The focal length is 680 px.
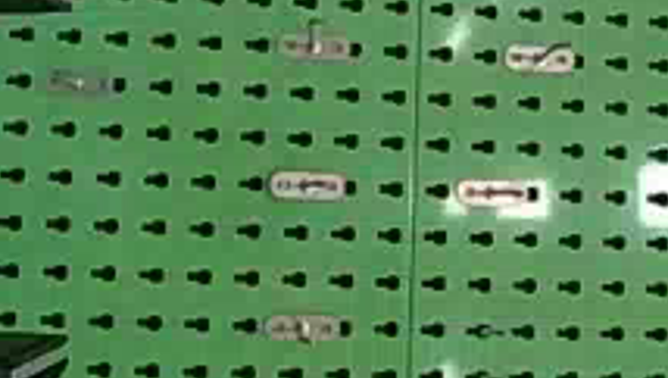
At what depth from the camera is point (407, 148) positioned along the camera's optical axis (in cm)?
75.6

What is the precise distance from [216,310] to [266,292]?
5.8cm

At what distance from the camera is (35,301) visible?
74.4 cm

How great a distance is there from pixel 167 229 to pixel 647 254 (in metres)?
0.54

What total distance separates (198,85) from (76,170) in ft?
0.53

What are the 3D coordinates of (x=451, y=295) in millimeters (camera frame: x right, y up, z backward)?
(131, -118, -754)

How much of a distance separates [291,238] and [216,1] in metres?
0.29

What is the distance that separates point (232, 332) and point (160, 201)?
0.539 ft

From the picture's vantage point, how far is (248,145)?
2.467 ft

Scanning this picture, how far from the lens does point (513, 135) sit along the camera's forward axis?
0.76 metres

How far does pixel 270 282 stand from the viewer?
29.53 inches

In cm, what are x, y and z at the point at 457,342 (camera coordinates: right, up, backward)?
(13.8, -17.0, -75.3)

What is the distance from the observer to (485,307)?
2.475 feet

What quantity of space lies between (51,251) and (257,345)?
247 mm

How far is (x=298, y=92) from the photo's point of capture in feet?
2.53

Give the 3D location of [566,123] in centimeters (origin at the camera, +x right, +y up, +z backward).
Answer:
(26.7, 7.5, -76.1)

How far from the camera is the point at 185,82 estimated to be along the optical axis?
753 mm

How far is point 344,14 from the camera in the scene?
0.76 m
